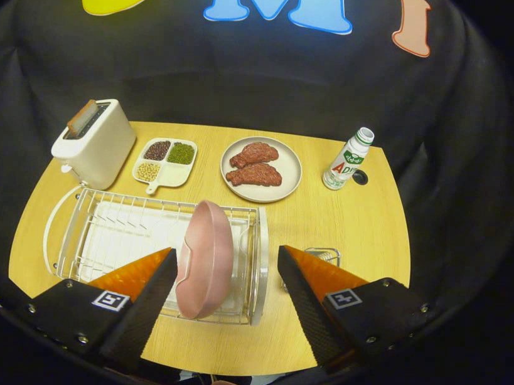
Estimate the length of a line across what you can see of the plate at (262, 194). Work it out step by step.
Real size ≈ 20.4 cm
Edge pixels: (221, 169), (301, 169)
Size in the image = 301 − 221 = 80 px
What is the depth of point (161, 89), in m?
0.54
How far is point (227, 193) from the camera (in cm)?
47.5
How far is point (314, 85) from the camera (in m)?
0.46
